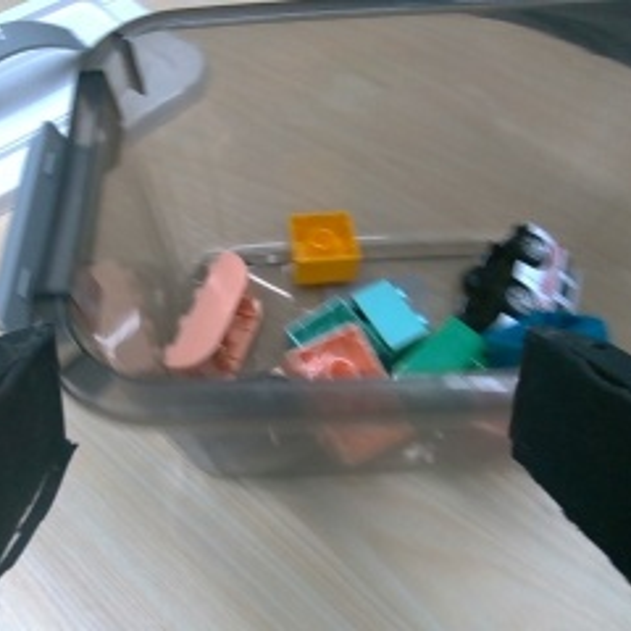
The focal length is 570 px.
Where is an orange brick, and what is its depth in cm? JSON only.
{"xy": [324, 245], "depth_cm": 29.1}
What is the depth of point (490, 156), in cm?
27.2
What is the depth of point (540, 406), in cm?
8.7
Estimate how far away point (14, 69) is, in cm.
39.7
